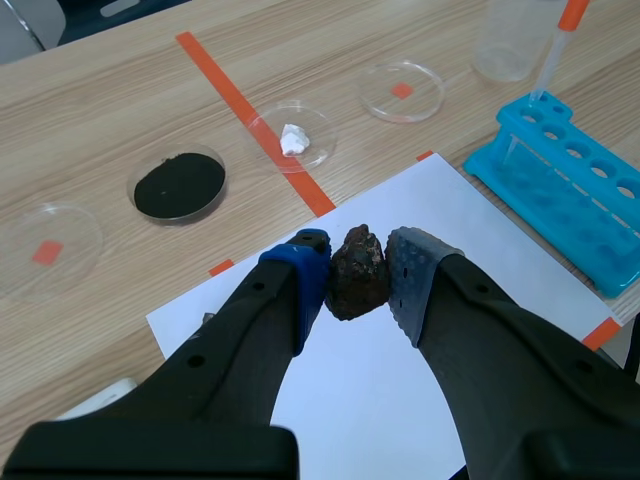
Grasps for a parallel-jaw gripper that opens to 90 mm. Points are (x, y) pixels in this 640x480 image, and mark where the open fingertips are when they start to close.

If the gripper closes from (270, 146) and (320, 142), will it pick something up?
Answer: Yes

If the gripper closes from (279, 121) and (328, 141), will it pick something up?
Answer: No

